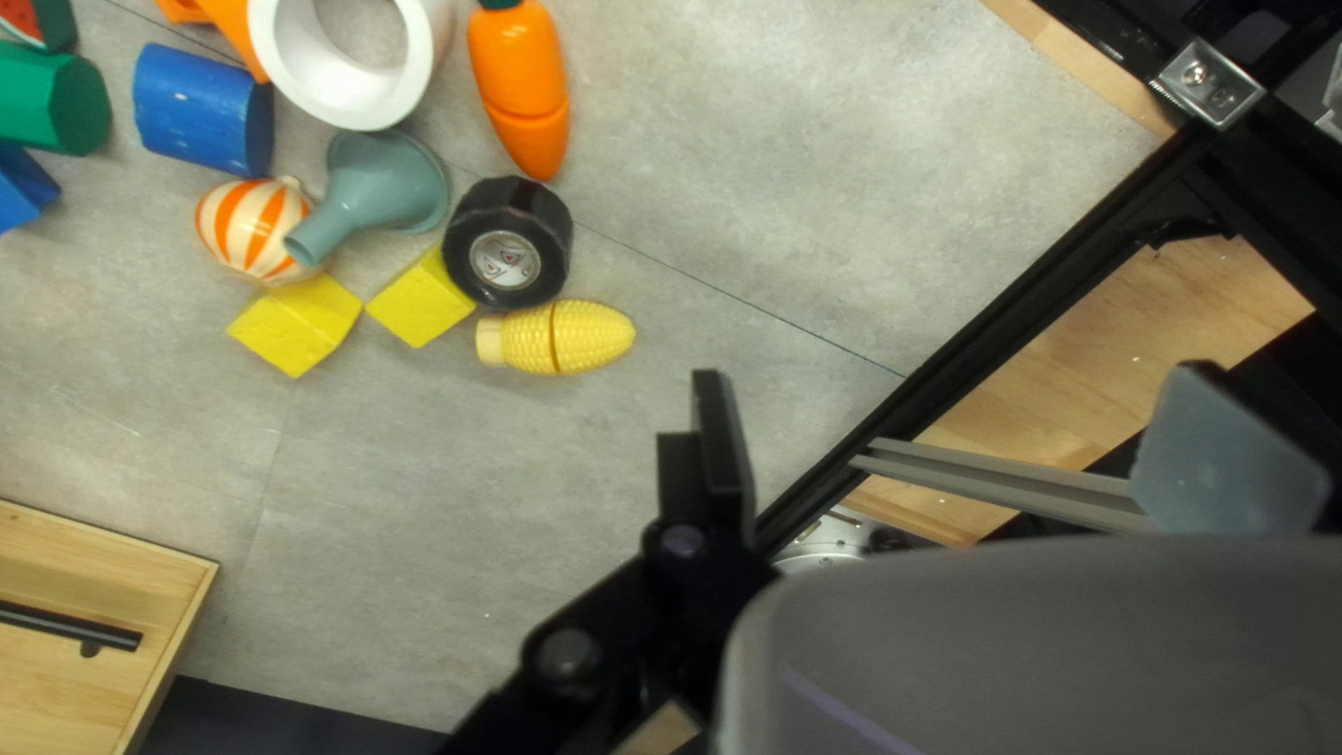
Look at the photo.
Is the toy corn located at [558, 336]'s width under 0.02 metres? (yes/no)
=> No.
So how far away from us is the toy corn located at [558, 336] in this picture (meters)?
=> 0.362 metres.
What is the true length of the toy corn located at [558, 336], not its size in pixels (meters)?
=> 0.079 metres.
